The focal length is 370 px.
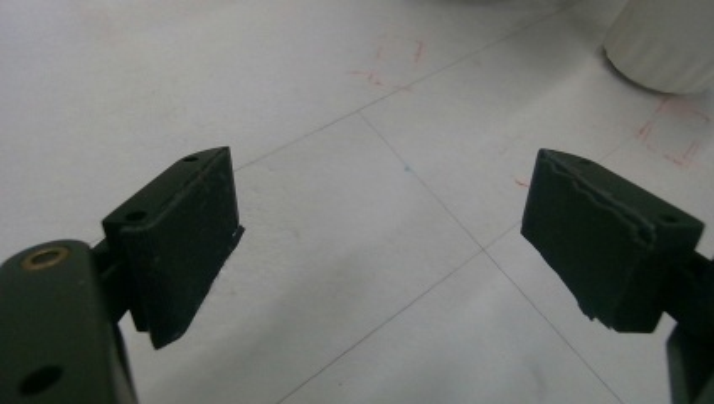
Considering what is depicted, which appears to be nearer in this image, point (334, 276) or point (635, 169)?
point (334, 276)

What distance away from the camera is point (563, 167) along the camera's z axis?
0.083 metres

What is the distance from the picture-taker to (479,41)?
0.727ft

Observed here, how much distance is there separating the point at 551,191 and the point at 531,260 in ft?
0.251

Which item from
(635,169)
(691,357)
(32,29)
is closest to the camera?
(691,357)

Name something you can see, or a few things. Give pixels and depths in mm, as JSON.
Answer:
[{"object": "cup", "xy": [666, 42], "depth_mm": 182}]

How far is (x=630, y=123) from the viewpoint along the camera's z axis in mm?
194

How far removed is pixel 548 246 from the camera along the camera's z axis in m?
0.090

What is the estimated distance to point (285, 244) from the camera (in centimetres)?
15.0

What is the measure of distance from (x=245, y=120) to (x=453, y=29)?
141mm

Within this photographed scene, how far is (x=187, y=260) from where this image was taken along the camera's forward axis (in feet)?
0.254

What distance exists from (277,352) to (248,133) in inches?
4.02

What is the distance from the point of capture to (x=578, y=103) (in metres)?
0.200

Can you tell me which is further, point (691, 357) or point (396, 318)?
point (396, 318)

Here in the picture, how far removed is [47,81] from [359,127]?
0.534 ft

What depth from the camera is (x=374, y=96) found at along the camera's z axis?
0.638 ft

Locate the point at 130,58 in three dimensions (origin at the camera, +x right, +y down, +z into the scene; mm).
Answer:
(-125, -79, 199)

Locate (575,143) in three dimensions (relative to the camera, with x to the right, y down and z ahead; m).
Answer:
(0.111, -0.030, 0.186)
